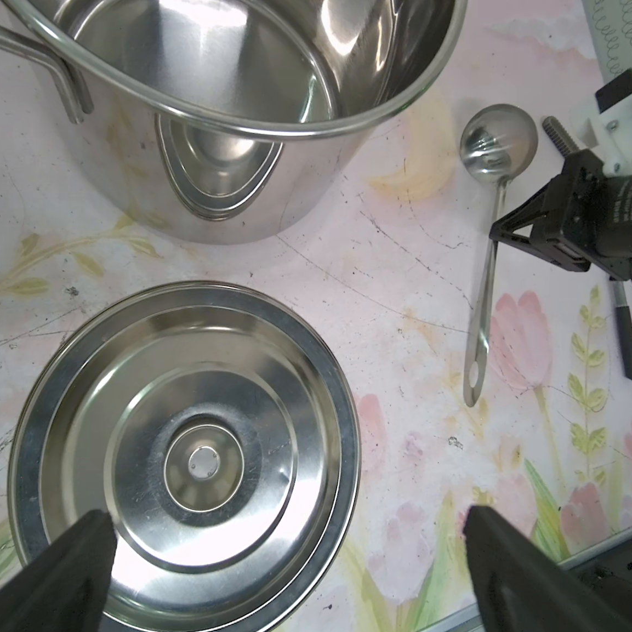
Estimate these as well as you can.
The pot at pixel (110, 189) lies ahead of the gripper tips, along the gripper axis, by 22 centimetres.
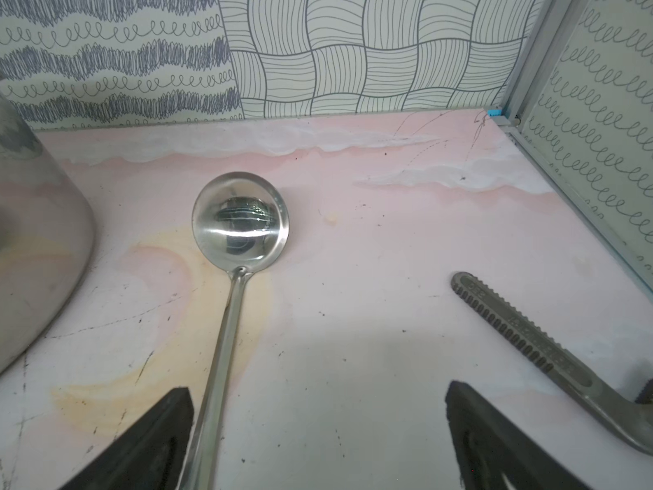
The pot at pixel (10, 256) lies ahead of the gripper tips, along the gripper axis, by 8 centimetres.
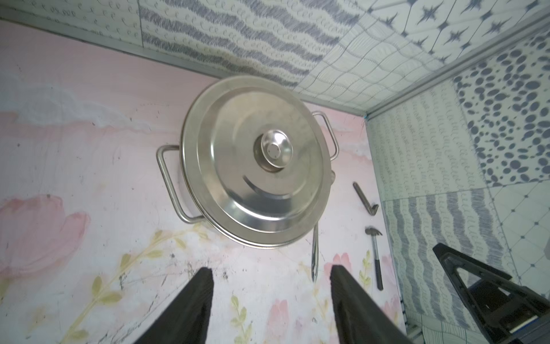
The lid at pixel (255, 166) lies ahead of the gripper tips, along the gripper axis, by 19 centimetres.
